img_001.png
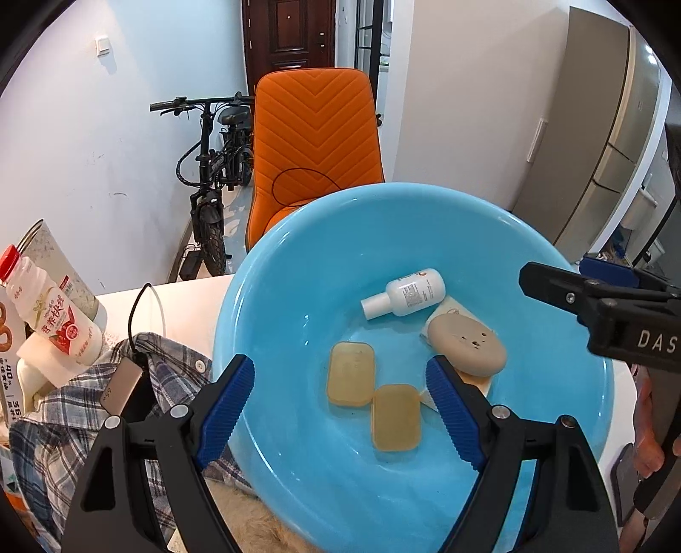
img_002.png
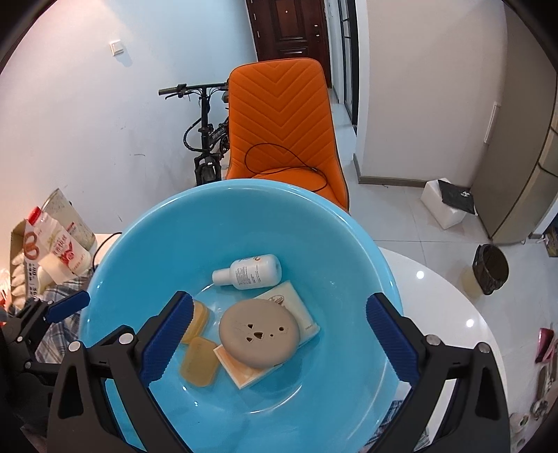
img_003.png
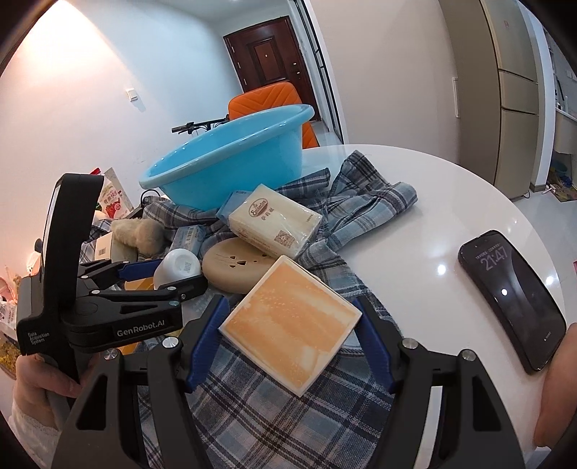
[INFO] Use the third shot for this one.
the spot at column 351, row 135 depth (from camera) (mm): 1385
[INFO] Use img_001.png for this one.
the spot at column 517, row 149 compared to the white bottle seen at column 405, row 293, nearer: white bottle seen at column 405, row 293
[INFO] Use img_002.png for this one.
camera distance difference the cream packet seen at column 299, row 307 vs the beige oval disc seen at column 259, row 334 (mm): 43
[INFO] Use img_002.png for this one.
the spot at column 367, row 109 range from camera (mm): 997
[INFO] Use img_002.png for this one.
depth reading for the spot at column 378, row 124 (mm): 1050
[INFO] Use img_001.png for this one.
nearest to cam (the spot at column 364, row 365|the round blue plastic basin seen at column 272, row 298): round blue plastic basin seen at column 272, row 298
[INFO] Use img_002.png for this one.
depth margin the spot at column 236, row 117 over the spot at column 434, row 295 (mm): 488
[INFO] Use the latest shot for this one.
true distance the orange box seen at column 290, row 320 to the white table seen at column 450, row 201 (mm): 262
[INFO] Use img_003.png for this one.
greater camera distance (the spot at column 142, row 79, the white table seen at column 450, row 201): spot at column 142, row 79
